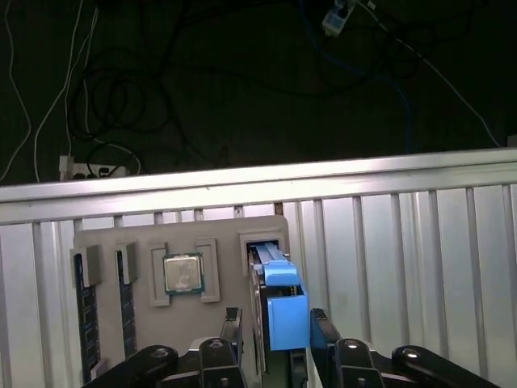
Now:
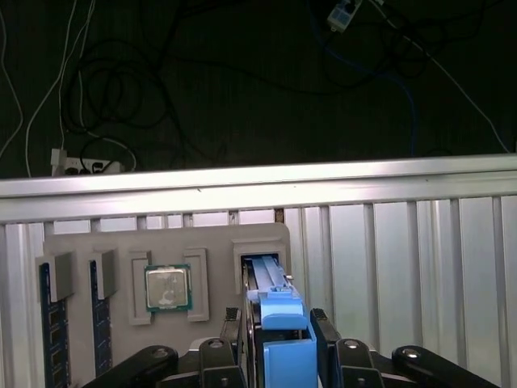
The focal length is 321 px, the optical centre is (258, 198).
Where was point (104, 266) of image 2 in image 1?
[128, 255]
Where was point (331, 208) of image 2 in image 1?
[324, 201]
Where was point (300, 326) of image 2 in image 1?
[295, 283]
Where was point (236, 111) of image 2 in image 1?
[236, 114]
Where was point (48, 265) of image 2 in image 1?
[80, 255]
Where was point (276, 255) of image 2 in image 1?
[277, 241]
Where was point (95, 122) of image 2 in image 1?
[101, 129]
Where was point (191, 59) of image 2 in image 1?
[191, 66]
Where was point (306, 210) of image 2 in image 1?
[302, 204]
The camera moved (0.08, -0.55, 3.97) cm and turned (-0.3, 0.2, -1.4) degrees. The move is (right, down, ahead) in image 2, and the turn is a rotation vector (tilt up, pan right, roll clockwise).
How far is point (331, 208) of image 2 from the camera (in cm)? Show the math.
In image 1: (324, 201)
Lens distortion: small
Corrected for the turn = (324, 201) rotated by (0.3, -0.2, 1.4) degrees = (323, 201)
Parallax in x = 323 - 331 = -8 px, too small to triangulate
Estimated depth ≈ 28.2 cm
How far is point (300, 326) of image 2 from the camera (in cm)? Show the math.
In image 1: (295, 283)
Lens distortion: small
Corrected for the turn = (295, 283) rotated by (0.3, -0.2, 1.4) degrees = (292, 282)
Parallax in y = 282 - 326 = -44 px
Pixels from centre = 282 - 198 = 84 px
Depth = (focal length * move down - pixels from centre * move ahead) / parallax = (321 * (-0.55) - 84 * 3.97) / (-44) = (-176.55 - 333.48) / (-44) = -510.03 / (-44) = 11.6 cm
